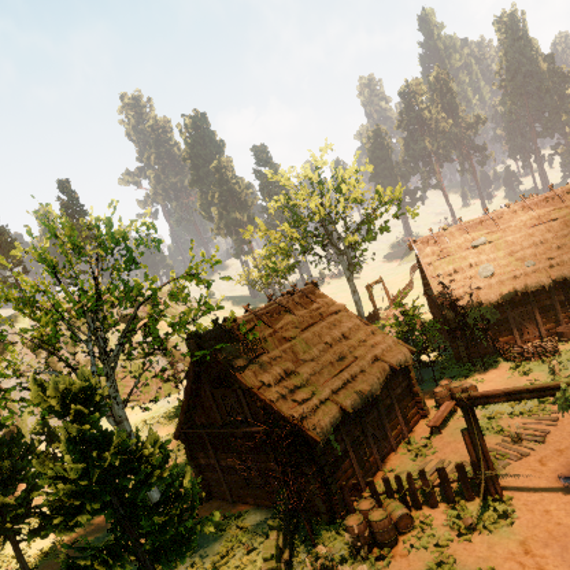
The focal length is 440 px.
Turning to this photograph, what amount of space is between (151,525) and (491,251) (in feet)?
79.3

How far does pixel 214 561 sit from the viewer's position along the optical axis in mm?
15661

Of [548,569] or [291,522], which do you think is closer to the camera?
[548,569]

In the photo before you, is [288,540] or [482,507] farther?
[288,540]

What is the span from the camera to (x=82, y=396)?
1185 cm

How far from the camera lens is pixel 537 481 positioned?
14.0 m

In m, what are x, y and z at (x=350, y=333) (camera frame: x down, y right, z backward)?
(2.41, 3.10, -20.92)

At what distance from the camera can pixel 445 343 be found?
105 feet

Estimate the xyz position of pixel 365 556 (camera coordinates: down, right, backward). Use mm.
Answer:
(8352, 2443, -12999)

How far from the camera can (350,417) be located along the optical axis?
1739 centimetres

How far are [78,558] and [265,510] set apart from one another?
9441mm

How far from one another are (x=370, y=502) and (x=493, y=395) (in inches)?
208

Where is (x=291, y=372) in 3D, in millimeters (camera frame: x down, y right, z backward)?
(3605, 240, -17649)

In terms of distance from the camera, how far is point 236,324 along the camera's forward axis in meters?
19.0

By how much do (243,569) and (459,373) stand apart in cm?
1631

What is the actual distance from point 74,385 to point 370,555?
10.1m

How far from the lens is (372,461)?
17.6 m

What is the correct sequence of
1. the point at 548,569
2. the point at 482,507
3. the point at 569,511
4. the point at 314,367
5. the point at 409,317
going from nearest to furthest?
the point at 548,569 < the point at 569,511 < the point at 482,507 < the point at 314,367 < the point at 409,317

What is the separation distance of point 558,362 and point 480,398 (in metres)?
11.7

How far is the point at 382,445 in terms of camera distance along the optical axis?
61.2 ft

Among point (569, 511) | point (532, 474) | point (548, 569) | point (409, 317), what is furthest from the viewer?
point (409, 317)

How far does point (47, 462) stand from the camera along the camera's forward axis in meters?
11.2

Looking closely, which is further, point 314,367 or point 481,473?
point 314,367
